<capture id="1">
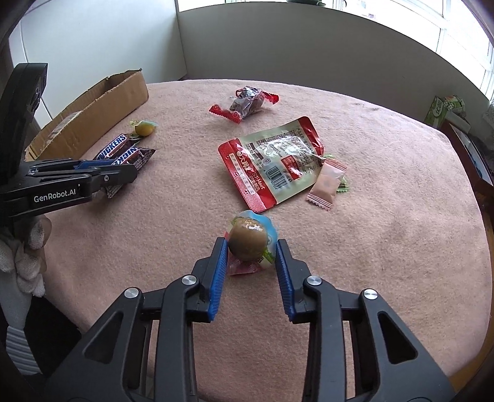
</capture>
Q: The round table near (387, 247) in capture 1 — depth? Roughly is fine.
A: Roughly 5 in from the viewpoint.
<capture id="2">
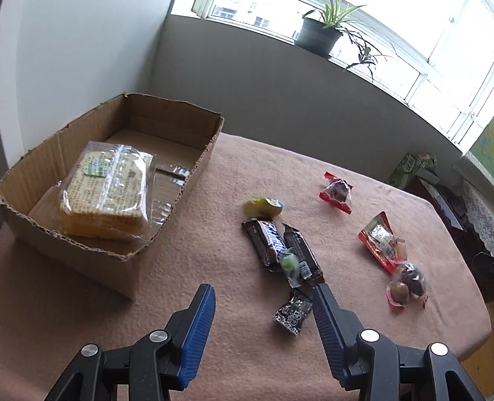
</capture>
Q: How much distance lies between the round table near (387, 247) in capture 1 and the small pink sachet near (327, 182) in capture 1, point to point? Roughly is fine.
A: Estimated: 3 in.
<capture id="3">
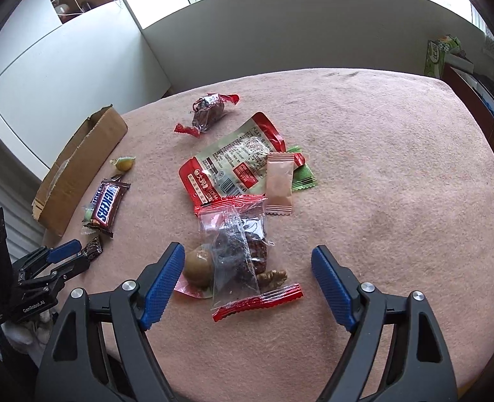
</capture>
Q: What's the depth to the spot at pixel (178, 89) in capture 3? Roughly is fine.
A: 30 in from the camera.
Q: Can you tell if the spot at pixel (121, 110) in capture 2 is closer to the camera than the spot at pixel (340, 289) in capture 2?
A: No
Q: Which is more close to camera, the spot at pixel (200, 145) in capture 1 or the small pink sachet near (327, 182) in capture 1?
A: The small pink sachet near (327, 182) in capture 1, I think.
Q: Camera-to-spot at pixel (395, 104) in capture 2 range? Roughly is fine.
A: Maybe 32 in.
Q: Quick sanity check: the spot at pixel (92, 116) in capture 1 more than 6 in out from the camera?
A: Yes
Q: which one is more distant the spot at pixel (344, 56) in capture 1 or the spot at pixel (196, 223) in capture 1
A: the spot at pixel (344, 56) in capture 1
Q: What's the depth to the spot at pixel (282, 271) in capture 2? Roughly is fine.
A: I'd estimate 9 in.
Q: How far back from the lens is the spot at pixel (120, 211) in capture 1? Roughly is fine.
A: Approximately 6 in.
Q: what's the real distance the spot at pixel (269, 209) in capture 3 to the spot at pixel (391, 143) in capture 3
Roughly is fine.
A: roughly 5 in
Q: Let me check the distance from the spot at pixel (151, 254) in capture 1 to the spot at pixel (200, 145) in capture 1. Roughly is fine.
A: The distance is about 5 in.
